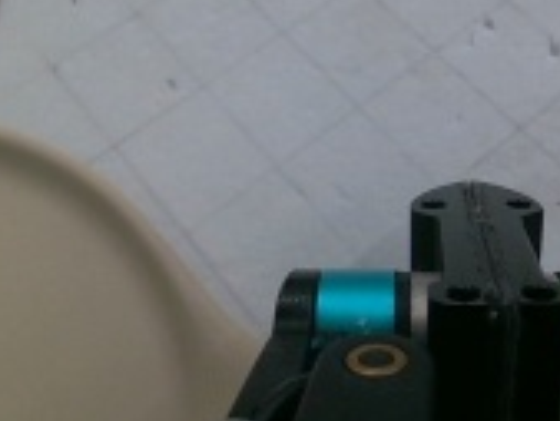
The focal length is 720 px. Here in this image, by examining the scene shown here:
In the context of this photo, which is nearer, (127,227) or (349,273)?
(349,273)

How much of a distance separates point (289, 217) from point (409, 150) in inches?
0.98

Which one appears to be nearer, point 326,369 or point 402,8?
point 326,369

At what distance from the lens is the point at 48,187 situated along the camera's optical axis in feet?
0.450

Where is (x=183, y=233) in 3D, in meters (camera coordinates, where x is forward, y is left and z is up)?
(0.129, 0.016, -0.004)

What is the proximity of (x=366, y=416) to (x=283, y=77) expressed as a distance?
0.091 meters

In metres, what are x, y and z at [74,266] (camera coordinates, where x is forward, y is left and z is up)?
(0.130, 0.034, -0.010)

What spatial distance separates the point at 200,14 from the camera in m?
0.150

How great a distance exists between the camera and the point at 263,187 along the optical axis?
0.429 feet

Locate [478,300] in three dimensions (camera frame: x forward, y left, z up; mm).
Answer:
(73, -21, -9)

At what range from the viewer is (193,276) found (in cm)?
12.5

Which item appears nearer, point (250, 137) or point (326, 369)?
point (326, 369)

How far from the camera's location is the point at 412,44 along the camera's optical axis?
14.0 cm

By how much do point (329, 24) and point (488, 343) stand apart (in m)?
0.090

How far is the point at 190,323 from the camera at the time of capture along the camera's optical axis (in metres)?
0.122

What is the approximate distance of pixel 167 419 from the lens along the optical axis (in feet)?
0.379

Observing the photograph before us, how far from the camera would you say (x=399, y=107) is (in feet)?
0.441

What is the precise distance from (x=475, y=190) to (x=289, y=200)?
0.042 m

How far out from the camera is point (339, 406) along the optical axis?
0.063 m

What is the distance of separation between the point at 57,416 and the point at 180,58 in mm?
69
